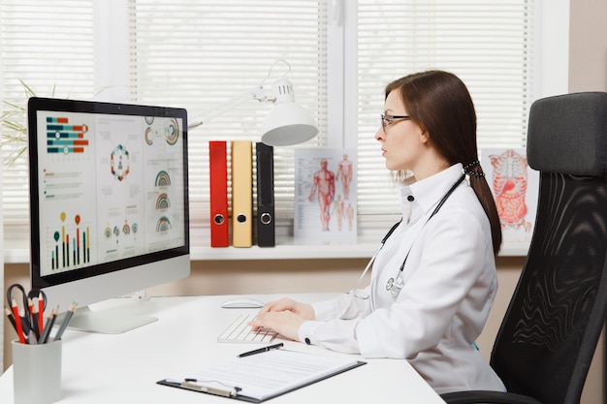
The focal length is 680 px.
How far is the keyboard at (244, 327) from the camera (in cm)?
151.4
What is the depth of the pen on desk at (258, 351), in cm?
134.8
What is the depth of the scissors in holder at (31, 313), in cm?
107.4
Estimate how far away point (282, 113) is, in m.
2.092
